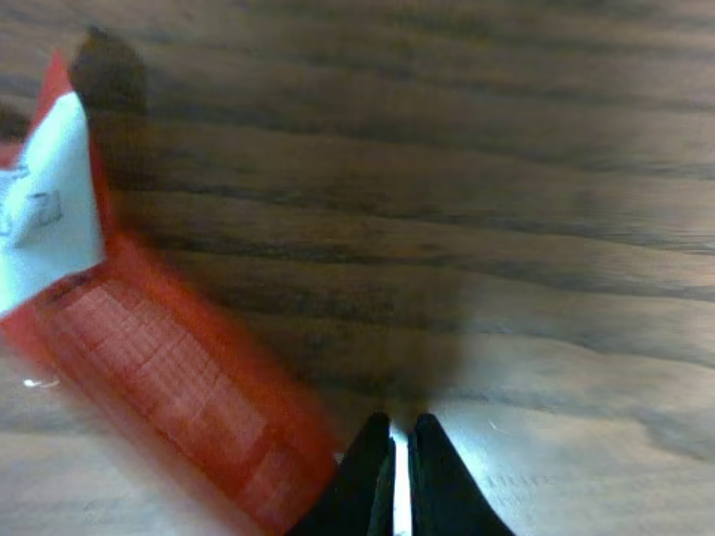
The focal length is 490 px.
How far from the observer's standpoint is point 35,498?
100 millimetres

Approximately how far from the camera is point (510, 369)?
9.5 centimetres

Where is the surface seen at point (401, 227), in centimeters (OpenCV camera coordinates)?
(0.8, -0.7, 8.9)

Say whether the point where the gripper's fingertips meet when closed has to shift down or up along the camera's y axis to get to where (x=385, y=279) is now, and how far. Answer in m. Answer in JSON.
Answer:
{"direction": "up", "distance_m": 0.032}

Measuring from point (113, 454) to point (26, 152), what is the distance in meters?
0.058

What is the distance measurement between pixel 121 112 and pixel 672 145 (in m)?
0.098

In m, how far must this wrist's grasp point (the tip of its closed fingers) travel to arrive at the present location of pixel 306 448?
0.017

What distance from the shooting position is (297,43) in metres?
0.081

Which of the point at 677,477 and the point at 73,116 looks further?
the point at 677,477

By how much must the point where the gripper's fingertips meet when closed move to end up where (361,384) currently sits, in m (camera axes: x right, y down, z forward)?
(-0.006, -0.011, 0.001)

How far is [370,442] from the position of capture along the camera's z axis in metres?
0.079

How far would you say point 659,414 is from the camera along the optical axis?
0.098 metres

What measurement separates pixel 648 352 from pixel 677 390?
0.040 feet

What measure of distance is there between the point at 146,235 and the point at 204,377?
1.08 inches

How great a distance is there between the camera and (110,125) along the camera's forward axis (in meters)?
0.084

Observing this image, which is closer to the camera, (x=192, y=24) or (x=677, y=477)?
(x=192, y=24)

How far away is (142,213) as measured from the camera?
87 millimetres

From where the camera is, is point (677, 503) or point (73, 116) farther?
point (677, 503)

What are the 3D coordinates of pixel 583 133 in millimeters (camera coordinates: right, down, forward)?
(41, -25, 85)

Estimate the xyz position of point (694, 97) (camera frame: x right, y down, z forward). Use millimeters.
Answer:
(62, -31, 83)

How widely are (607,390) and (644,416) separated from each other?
0.011 metres

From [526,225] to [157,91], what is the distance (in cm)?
6.8

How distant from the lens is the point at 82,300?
0.087 m

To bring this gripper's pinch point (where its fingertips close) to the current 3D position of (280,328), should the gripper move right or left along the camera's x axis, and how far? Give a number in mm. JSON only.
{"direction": "left", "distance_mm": 21}

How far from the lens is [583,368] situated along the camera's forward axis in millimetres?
95
